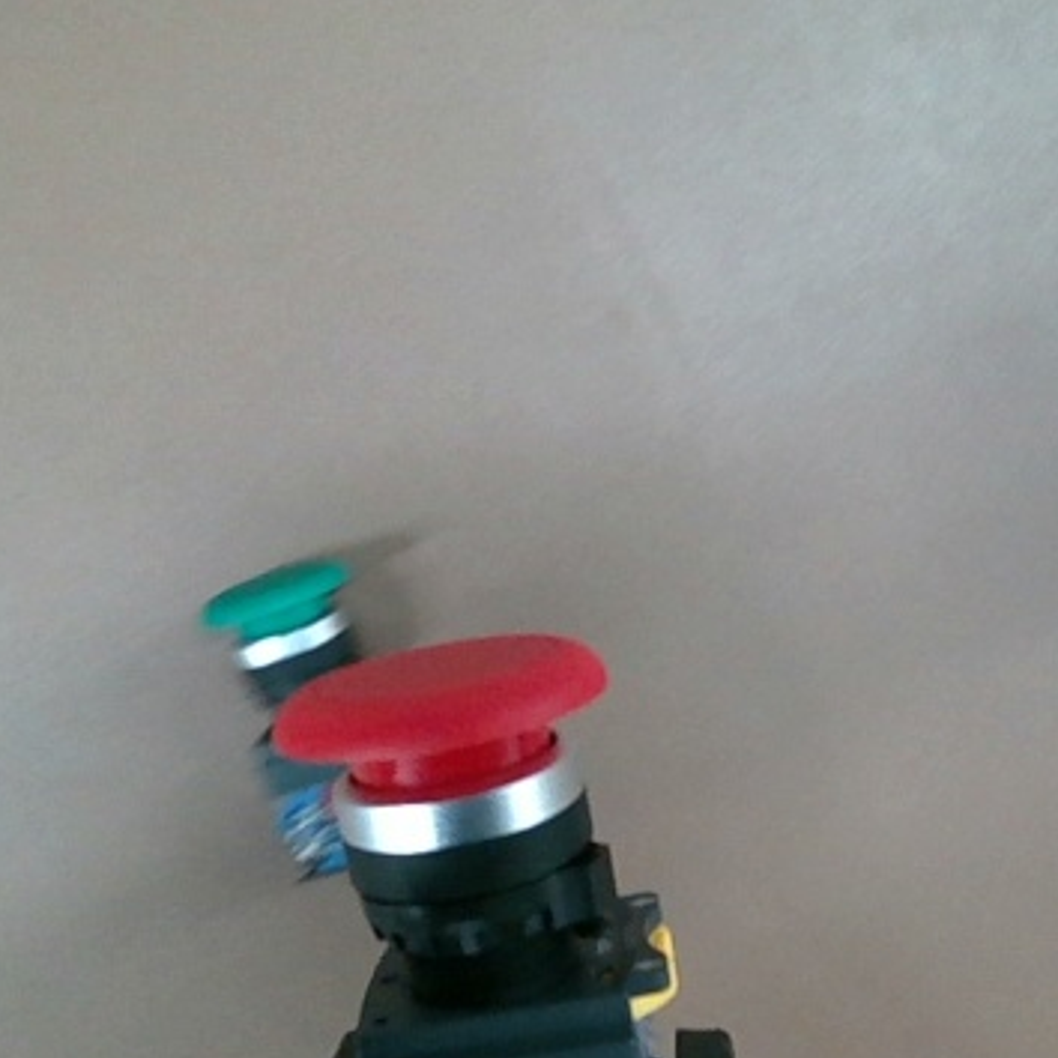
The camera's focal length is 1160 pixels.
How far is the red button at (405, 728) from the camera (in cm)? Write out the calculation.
Physical span ≈ 3.8 cm
Endpoints: (281, 751), (602, 692)
Span in pixels = √((602 − 281)² + (751 − 692)²) = 326 px
Depth = focal length × physical span / span in pixels = 1160 × 3.8 / 326 = 13.5 cm
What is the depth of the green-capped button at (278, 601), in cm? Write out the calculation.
Physical span ≈ 3.6 cm
Endpoints: (213, 628), (349, 574)
Span in pixels = √((349 − 213)² + (628 − 574)²) = 146 px
Depth = focal length × physical span / span in pixels = 1160 × 3.6 / 146 = 28.6 cm
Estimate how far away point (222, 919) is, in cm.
33.8
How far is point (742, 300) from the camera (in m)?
0.30
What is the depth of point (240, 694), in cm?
32.2
